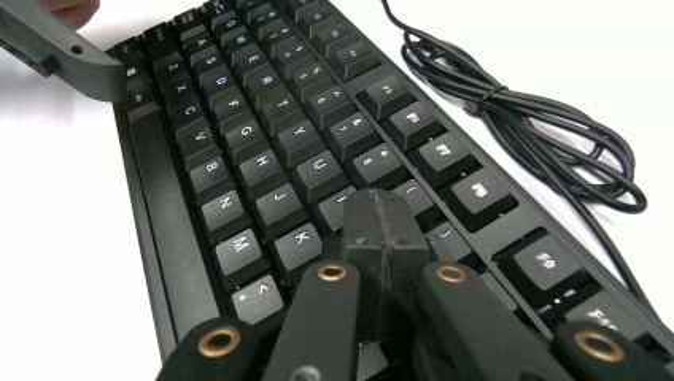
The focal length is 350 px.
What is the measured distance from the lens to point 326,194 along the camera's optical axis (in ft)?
0.404

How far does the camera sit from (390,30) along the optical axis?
0.195 metres

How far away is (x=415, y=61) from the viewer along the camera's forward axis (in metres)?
0.173

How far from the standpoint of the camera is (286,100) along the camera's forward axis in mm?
149

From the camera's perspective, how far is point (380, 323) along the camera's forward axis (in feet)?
0.253

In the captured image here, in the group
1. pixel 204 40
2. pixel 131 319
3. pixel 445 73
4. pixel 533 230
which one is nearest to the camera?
pixel 533 230

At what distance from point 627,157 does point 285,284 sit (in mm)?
128

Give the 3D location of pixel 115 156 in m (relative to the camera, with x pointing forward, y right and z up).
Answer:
(0.175, -0.113, 0.018)

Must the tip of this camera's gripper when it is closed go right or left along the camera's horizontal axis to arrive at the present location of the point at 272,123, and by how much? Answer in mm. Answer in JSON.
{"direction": "left", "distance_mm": 35}

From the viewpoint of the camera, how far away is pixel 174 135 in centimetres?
15.6

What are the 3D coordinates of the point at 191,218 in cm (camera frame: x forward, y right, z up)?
(13.1, -5.5, -1.0)

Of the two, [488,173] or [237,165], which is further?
[237,165]

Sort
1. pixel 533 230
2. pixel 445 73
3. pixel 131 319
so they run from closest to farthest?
pixel 533 230 < pixel 131 319 < pixel 445 73

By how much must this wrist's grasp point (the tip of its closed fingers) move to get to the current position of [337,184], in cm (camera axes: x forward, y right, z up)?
(1.2, -0.8, 1.1)

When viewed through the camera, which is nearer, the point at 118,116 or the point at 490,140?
the point at 490,140

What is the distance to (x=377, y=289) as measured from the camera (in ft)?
0.245

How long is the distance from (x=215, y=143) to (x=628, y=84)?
0.594 feet

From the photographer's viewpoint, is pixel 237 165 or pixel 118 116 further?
pixel 118 116

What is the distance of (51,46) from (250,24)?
93 millimetres

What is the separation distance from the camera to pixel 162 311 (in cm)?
11.6

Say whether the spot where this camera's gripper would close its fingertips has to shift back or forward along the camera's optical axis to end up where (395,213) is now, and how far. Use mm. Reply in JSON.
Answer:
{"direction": "back", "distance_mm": 27}

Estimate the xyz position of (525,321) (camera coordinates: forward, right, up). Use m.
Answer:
(0.096, 0.053, -0.036)

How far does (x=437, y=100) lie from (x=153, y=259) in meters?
0.139

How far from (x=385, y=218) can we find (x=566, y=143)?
0.103 meters

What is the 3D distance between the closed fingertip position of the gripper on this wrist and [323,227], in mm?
16

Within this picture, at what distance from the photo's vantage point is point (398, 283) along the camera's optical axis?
0.242ft

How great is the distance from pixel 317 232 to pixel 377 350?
0.149 ft
